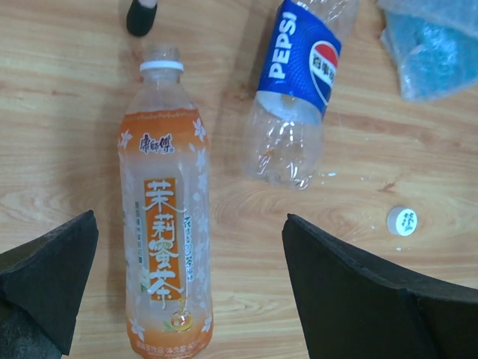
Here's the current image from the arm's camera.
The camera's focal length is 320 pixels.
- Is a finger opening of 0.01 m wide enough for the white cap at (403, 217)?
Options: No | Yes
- No
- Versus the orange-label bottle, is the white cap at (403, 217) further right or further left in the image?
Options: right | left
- right
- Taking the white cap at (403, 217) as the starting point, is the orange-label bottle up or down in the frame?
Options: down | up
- up
